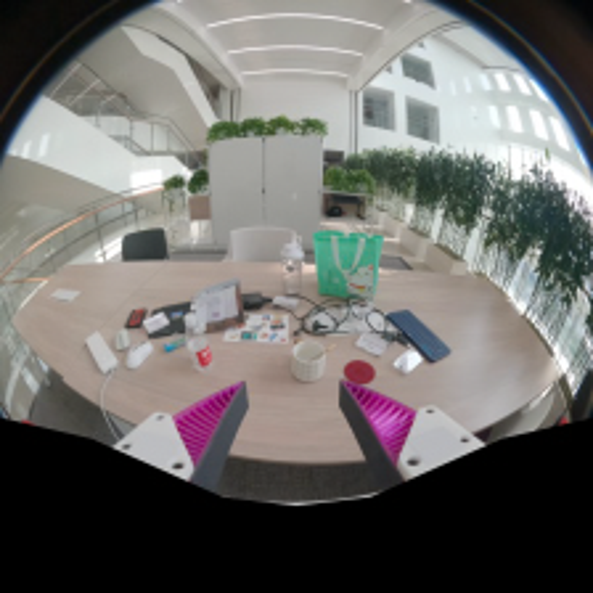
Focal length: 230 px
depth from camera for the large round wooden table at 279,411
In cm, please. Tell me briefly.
Somewhere near 49.8 cm.
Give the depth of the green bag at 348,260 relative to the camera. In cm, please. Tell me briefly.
Estimated at 85.5 cm.
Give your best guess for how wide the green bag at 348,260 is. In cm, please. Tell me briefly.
23.8 cm
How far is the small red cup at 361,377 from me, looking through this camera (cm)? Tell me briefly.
Its depth is about 58.9 cm.
